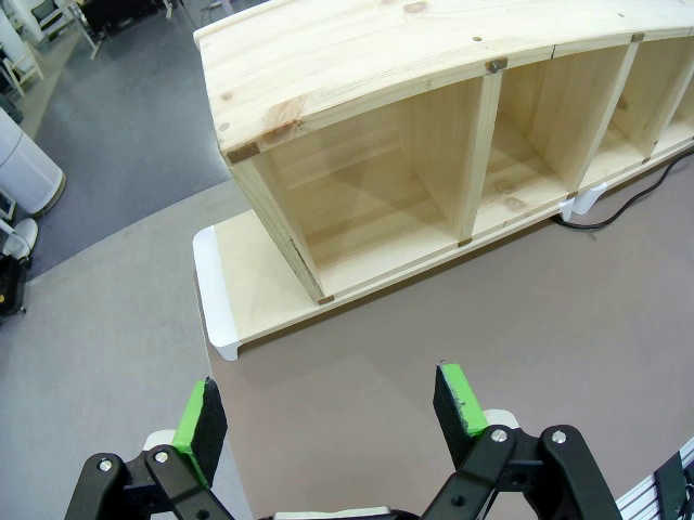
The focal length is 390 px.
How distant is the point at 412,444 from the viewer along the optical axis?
44.8 centimetres

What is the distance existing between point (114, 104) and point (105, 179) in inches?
27.93

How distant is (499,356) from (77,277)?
1715 millimetres

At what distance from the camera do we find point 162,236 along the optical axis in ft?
4.812

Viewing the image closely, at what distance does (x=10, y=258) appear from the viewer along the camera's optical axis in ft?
4.973

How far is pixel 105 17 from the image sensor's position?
2426mm

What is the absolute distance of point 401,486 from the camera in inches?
16.77

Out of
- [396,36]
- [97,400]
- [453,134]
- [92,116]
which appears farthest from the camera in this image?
[92,116]

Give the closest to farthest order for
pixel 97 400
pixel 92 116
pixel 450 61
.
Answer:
1. pixel 450 61
2. pixel 97 400
3. pixel 92 116

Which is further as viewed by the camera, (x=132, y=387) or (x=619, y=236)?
(x=132, y=387)

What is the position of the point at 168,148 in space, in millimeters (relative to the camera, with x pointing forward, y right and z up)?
(1704, -857, 563)

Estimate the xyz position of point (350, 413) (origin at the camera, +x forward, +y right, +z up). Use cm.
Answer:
(47.9, 0.5, -18.8)

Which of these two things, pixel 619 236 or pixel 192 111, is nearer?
pixel 619 236

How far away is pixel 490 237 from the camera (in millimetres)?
497

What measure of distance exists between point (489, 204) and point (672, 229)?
36.4cm

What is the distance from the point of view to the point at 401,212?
20.32 inches

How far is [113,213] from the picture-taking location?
1586mm

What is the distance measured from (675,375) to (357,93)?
0.562m

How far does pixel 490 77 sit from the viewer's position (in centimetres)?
27.1

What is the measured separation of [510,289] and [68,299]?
1.717 m

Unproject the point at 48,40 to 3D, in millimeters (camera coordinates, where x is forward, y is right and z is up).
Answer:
(3302, -3774, 2851)

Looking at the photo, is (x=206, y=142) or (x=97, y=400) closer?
(x=97, y=400)

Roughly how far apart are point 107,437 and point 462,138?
4.768 feet
